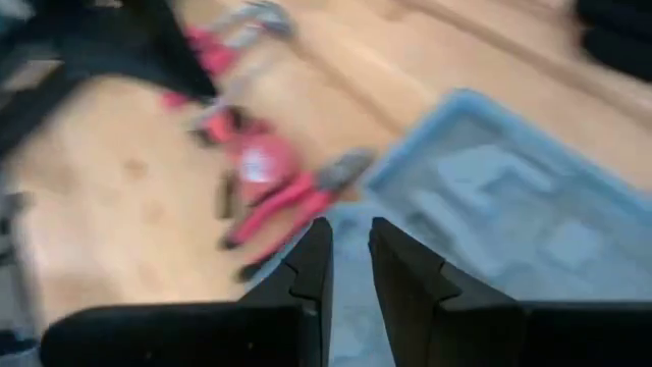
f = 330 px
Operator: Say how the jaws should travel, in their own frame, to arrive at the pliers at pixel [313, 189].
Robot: left 2.1 cm, down 5.1 cm, forward 17.2 cm
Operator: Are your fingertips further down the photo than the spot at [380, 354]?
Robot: no
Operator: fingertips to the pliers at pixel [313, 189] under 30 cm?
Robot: yes
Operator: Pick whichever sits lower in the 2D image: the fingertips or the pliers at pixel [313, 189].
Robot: the fingertips
